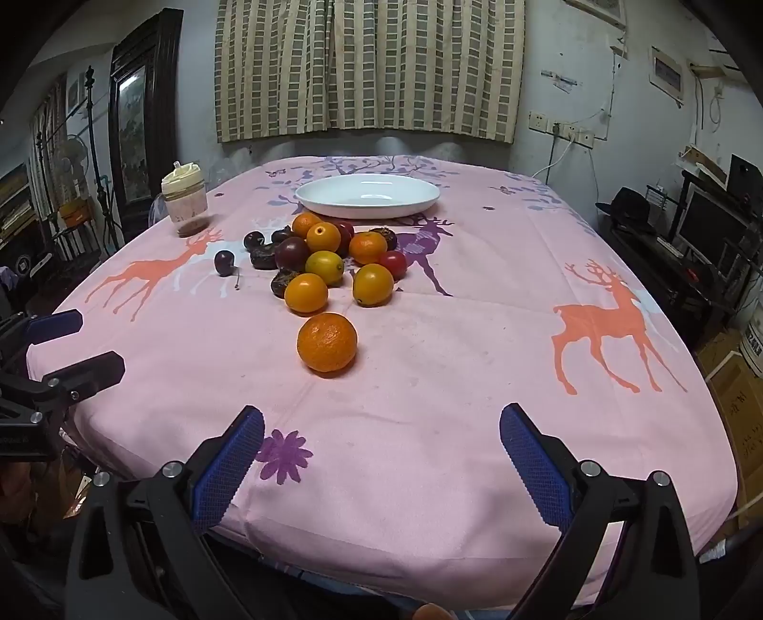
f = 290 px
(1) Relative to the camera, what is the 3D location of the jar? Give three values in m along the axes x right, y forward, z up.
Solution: [-0.336, 0.374, 0.223]
